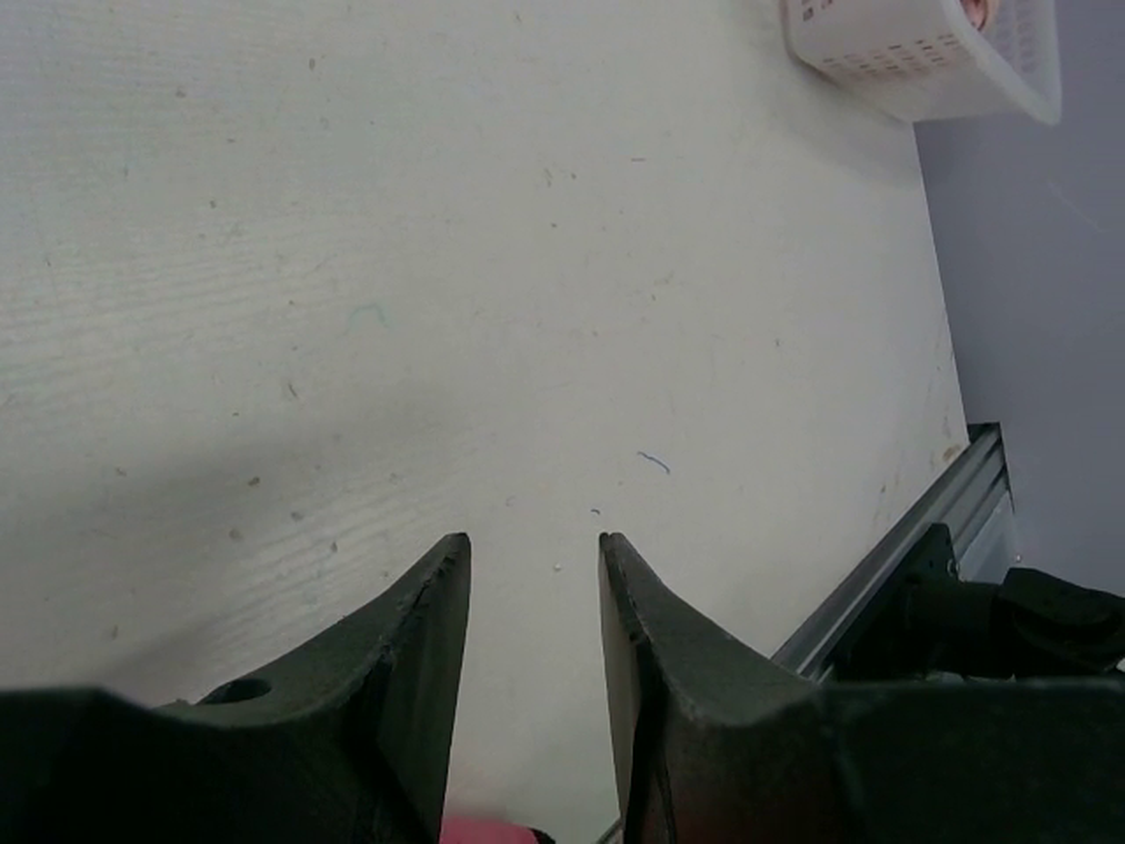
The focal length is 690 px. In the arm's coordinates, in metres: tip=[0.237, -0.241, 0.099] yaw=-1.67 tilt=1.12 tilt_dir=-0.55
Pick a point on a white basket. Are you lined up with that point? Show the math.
White basket: pixel (911, 57)
Spot straight below the gripper: (349, 527)
Gap right in the picture ~ 0.314 m
Gap up in the picture ~ 0.274 m
Picture right, in the arm's axes = (cos(yaw), sin(yaw)) = (cos(-1.67), sin(-1.67)) = (-0.099, -0.995)
Picture up, in the arm's axes = (-sin(yaw), cos(yaw)) = (0.995, -0.099)
Move = gap right * picture right + gap up * picture up = 0.314 * (-0.099, -0.995) + 0.274 * (0.995, -0.099) = (0.242, -0.340) m
Target = tip + move = (0.237, -0.241) + (0.242, -0.340) = (0.479, -0.581) m
Distance to move = sqrt(0.242**2 + (-0.340)**2) = 0.417 m
Lined up (within 0.02 m)? 0.417 >= 0.02, so no
